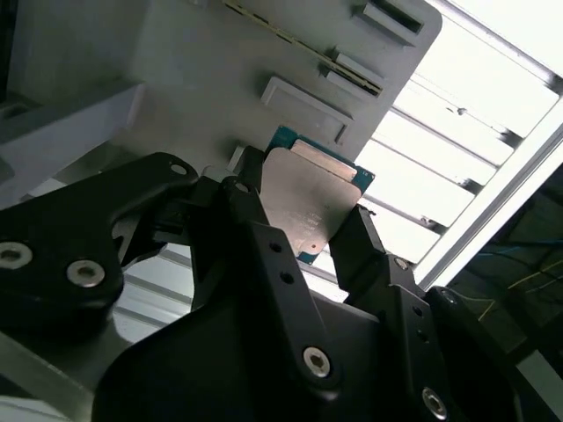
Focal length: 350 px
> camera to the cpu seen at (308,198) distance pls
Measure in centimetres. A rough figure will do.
14cm.
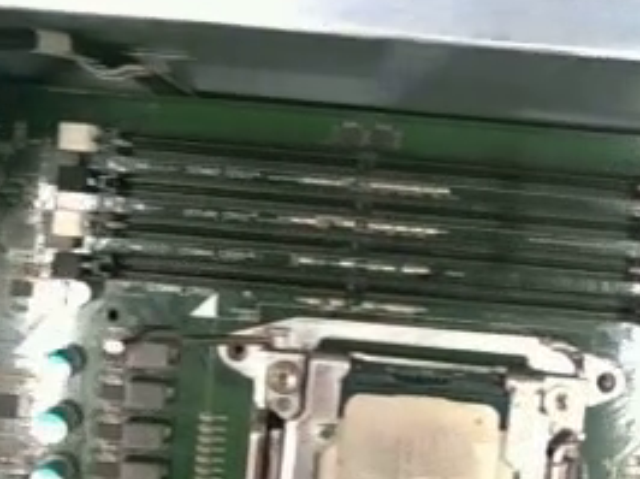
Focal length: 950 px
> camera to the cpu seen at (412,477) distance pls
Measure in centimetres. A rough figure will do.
24cm.
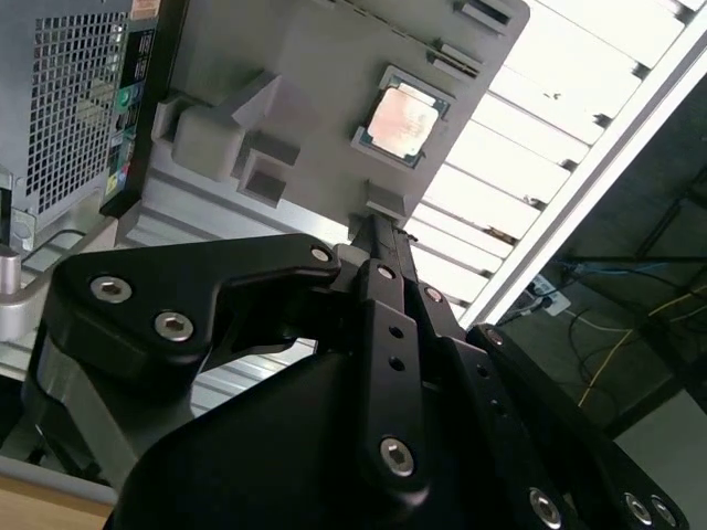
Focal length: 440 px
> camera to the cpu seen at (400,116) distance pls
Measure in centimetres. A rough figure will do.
32cm.
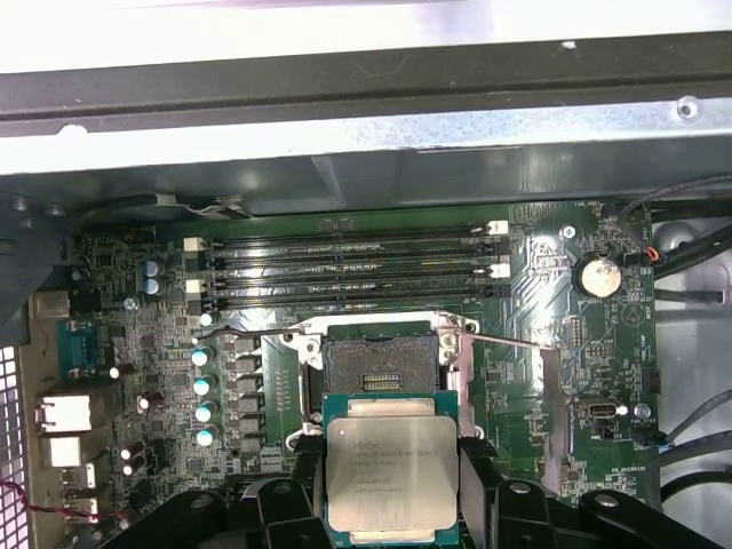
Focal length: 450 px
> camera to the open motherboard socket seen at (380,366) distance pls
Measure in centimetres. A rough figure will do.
24cm.
